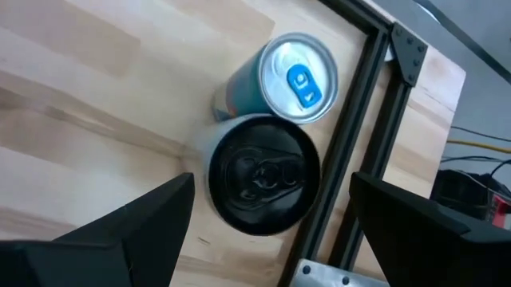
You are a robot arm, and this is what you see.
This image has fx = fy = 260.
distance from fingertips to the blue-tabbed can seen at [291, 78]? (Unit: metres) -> 0.065 metres
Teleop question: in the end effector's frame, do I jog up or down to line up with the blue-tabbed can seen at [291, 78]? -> up
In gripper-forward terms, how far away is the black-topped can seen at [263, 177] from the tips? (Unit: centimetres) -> 0.8 centimetres
